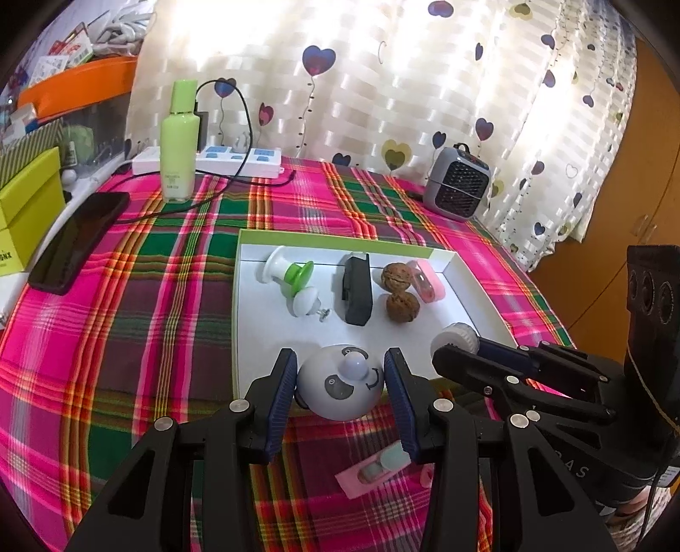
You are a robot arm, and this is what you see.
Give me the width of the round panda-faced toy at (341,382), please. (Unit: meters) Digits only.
0.038

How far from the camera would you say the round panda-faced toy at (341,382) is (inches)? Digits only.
4.2

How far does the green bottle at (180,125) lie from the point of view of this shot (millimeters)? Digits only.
202

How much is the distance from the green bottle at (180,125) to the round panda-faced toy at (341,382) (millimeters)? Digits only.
292

